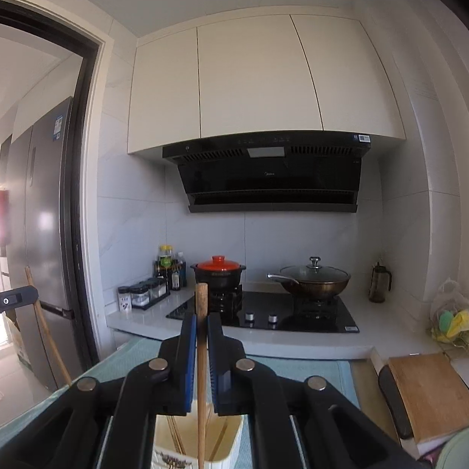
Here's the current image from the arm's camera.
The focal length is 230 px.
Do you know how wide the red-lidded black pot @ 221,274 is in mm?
about 204mm
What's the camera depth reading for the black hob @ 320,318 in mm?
about 803mm
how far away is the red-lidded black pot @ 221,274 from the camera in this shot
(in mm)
about 971mm
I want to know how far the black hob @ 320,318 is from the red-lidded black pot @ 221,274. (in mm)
about 450mm
